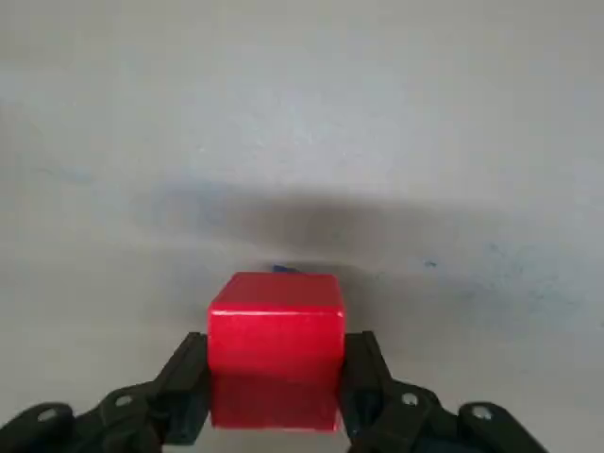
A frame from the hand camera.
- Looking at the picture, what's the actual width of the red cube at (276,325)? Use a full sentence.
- The physical width of the red cube at (276,325) comes out to 4.4 cm.
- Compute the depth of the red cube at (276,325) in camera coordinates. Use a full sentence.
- The red cube at (276,325) has a depth from the camera of 12.0 cm.
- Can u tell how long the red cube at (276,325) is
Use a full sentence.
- The estimated length of the red cube at (276,325) is 6.3 cm.
